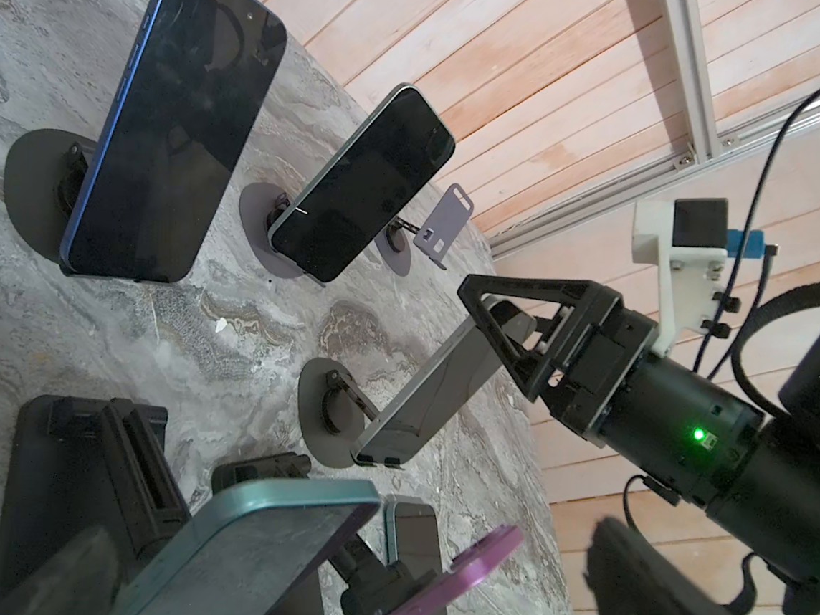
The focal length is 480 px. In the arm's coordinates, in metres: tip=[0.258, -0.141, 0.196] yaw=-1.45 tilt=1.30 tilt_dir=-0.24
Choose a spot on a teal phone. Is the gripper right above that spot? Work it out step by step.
Teal phone: pixel (241, 545)
Spot straight below the gripper: (176, 572)
Offset right in the picture ≈ 0.013 m
Offset up in the picture ≈ 0.006 m
Picture right, in the arm's axes = (cos(yaw), sin(yaw)) = (cos(-1.45), sin(-1.45)) = (0.121, -0.993)
Picture up, in the arm's axes = (-sin(yaw), cos(yaw)) = (0.993, 0.121)
Move = offset right × picture right + offset up × picture up = 0.013 × (0.121, -0.993) + 0.006 × (0.993, 0.121) = (0.008, -0.012) m
New position = tip + move = (0.258, -0.141) + (0.008, -0.012) = (0.266, -0.153) m
Length of the move = √(0.008² + (-0.012)²) = 0.014 m
Lined up (within 0.02 m)? 0.014 < 0.02, so yes
